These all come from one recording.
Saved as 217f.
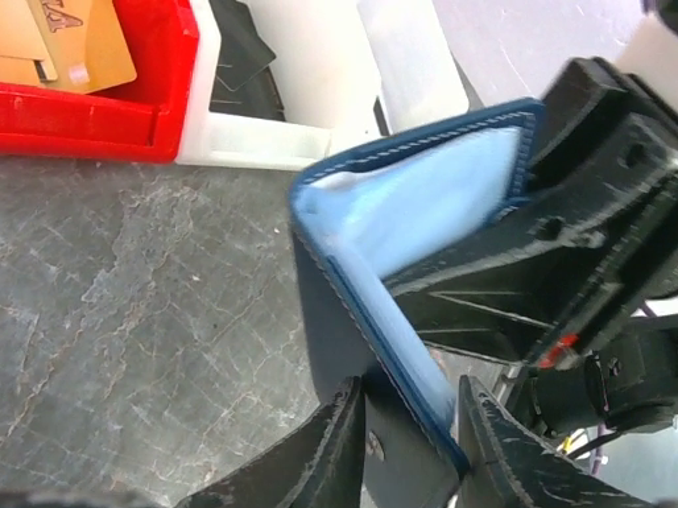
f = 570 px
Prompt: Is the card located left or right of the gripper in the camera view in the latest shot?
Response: Left

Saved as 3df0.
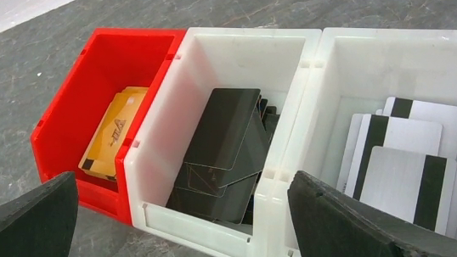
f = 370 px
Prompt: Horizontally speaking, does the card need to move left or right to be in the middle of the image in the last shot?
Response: Left

